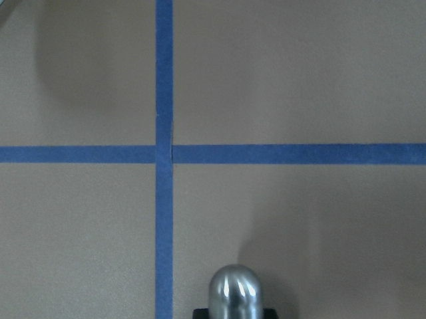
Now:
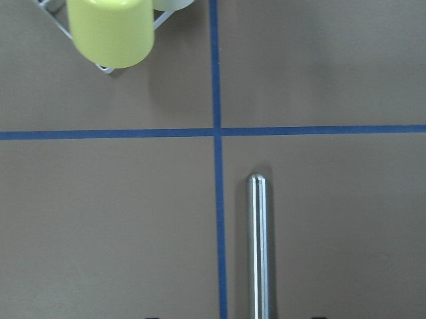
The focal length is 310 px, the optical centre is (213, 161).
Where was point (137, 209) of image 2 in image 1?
[12, 303]
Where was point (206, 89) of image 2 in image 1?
[142, 59]
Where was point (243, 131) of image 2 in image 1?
[222, 153]
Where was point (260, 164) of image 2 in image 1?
[261, 234]
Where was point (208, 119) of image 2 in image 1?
[146, 125]
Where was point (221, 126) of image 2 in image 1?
[174, 141]
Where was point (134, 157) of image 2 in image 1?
[9, 202]
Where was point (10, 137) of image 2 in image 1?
out of view
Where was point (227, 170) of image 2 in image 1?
[184, 242]
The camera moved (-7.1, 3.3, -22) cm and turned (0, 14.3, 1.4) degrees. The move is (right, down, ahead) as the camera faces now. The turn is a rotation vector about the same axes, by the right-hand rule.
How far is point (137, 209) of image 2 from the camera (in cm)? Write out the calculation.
In image 1: (12, 303)
Lens distortion: small
Without the rotation = (12, 303) rotated by (0, -14.3, -1.4) degrees = (-118, 343)
Shift in x = -118 − 137 = -255 px
Pixels from centre = -118 − 213 = -331 px
Depth = (focal length × move right − pixels from centre × move ahead) / shift = (310 × (-7.1) − (-331) × (-22)) / (-255) = (-2201 − 7282) / (-255) = -9483 / (-255) = 37.2 cm
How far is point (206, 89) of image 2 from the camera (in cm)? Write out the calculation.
In image 1: (142, 59)
Lens distortion: small
Without the rotation = (142, 59) rotated by (0, -14.3, -1.4) degrees = (51, 52)
Shift in x = 51 − 206 = -155 px
Pixels from centre = 51 − 213 = -162 px
Depth = (focal length × move right − pixels from centre × move ahead) / shift = (310 × (-7.1) − (-162) × (-22)) / (-155) = (-2201 − 3564) / (-155) = -5765 / (-155) = 37.2 cm
